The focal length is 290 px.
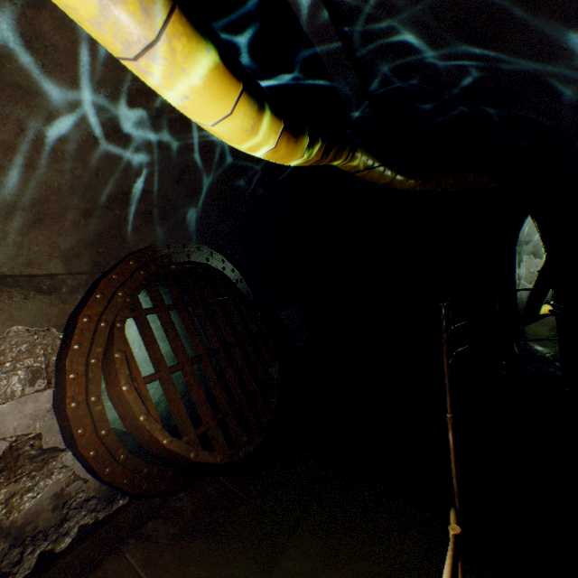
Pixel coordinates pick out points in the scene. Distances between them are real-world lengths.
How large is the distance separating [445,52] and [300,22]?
47.7 inches

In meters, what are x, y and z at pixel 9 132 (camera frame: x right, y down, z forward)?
(-1.96, -1.10, 2.03)

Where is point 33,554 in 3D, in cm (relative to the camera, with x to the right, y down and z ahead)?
(-216, 226, 245)

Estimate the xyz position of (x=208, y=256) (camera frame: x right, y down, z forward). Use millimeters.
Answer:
(-1157, -472, 4137)

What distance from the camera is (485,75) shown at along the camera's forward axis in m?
2.38

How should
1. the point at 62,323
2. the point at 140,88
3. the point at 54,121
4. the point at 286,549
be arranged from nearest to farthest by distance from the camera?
1. the point at 54,121
2. the point at 140,88
3. the point at 62,323
4. the point at 286,549

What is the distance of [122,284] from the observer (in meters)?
3.04

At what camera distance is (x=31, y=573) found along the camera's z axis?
243 cm

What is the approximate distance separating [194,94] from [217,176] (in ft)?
7.49

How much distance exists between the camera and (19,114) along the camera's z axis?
6.57 ft

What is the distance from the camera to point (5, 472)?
2.34m

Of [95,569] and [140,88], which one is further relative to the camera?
[95,569]

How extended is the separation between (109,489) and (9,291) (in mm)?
2210

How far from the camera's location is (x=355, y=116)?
3.39 m

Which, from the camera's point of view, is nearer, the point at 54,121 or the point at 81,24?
the point at 81,24

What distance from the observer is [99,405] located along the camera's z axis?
2711mm

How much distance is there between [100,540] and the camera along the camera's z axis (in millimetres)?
2809

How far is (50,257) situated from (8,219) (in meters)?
0.42

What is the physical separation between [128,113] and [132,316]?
1938 mm

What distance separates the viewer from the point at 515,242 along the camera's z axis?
7973mm

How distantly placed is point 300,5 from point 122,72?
1386 millimetres

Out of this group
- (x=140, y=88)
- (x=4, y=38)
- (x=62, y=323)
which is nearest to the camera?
(x=4, y=38)

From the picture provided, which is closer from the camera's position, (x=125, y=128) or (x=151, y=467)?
(x=125, y=128)
